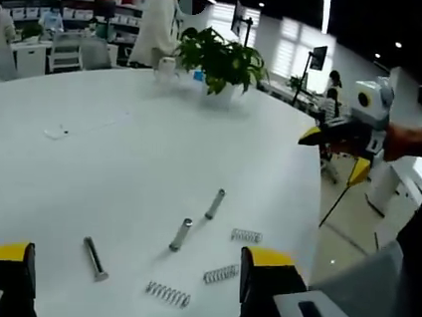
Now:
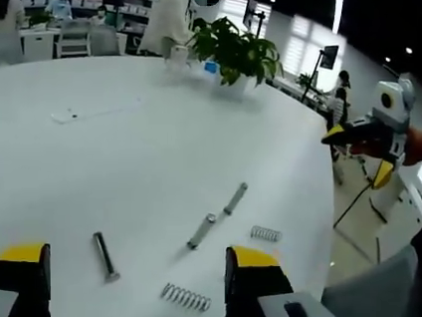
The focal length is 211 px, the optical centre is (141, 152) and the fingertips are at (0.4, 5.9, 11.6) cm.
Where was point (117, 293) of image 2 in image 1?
[105, 292]
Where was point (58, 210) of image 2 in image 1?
[50, 219]
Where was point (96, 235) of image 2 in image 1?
[86, 240]
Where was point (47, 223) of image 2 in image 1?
[40, 230]
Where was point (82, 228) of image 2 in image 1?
[72, 234]
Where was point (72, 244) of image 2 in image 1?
[63, 248]
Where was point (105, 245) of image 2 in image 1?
[95, 249]
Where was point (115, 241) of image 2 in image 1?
[103, 244]
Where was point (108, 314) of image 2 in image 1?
[97, 312]
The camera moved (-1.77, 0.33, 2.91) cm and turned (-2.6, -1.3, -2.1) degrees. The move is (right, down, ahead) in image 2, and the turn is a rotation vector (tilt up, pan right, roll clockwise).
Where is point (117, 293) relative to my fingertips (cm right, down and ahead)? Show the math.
In image 1: (105, 292)
Lens distortion: too large to triangulate
Depth ≈ 17.8 cm
Right of the camera ≈ -2.4 cm
Down from the camera ≈ 14.2 cm
Offset = (right, down, depth) - fingertips = (-2.4, 14.2, 17.8) - (0.4, 5.9, 11.6) = (-2.8, 8.3, 6.2) cm
Between the fingers? no
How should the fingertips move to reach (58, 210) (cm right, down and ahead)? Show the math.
In image 1: (50, 219)
Lens distortion: too large to triangulate
Depth ≈ 24.9 cm
Right of the camera ≈ -10.7 cm
Down from the camera ≈ 7.4 cm
Offset = (right, down, depth) - fingertips = (-10.7, 7.4, 24.9) - (0.4, 5.9, 11.6) = (-11.1, 1.5, 13.3) cm
Between the fingers? no
